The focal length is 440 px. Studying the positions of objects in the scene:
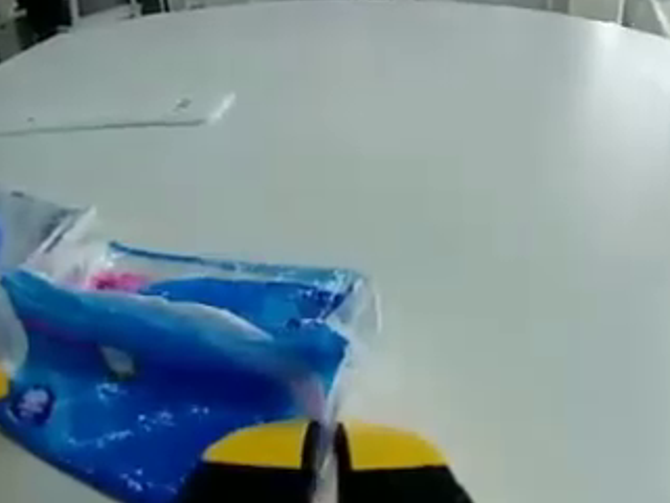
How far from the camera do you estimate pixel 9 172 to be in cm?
29.0

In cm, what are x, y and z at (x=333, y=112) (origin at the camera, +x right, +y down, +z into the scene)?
(0.0, -10.6, 32.2)

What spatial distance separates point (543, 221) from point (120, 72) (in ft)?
1.642

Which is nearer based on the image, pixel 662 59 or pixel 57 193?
pixel 57 193

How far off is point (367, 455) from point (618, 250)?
0.177 meters

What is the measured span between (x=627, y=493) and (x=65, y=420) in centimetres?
19.4

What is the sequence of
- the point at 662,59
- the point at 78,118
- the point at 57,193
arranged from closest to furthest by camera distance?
the point at 57,193 → the point at 78,118 → the point at 662,59

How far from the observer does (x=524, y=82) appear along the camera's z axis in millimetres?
372

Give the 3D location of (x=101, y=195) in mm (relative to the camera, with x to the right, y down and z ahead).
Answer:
(-149, -34, 251)

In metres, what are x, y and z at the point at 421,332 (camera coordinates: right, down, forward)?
(0.034, 0.031, 0.165)

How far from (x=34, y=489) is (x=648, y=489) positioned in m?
0.210

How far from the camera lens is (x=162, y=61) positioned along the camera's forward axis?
48.2 cm

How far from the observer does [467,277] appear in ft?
0.610

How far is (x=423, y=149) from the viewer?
0.273 meters

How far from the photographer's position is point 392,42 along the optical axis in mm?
473

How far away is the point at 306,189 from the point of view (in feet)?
0.795

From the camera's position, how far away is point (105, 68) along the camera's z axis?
0.498 meters

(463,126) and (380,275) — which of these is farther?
(463,126)

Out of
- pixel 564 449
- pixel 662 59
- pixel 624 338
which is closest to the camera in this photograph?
pixel 564 449

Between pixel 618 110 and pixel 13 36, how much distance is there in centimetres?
455.4

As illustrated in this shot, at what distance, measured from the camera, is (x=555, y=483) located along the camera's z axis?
0.114 metres

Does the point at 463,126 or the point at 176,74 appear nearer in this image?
the point at 463,126

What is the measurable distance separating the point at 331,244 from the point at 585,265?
124 millimetres
